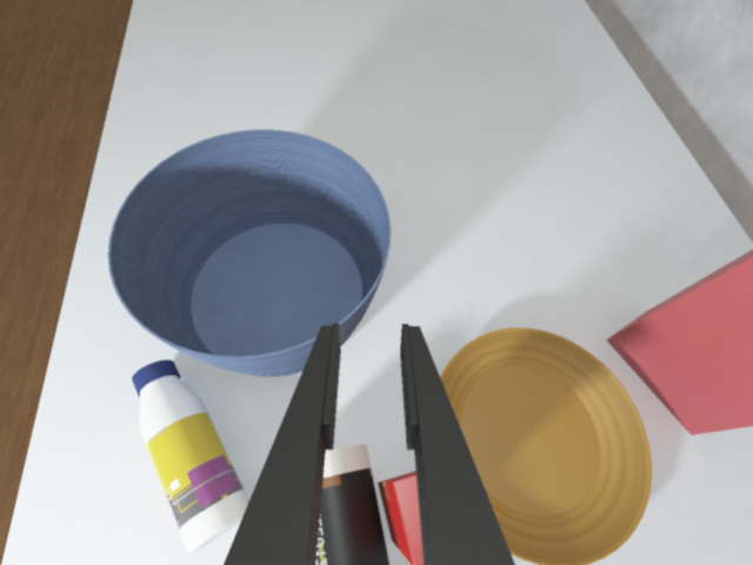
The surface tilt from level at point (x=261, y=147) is 85 degrees.
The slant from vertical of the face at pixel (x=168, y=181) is 5 degrees.
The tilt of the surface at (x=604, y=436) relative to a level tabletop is 31 degrees.
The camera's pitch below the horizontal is 62 degrees.
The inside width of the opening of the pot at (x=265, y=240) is 0.18 meters.
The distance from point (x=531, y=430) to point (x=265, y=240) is 0.29 meters.
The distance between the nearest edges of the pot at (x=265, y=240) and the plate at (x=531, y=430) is 0.08 meters.
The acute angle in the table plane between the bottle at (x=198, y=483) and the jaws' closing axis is 56 degrees.
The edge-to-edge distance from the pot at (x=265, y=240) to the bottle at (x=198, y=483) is 0.02 meters.
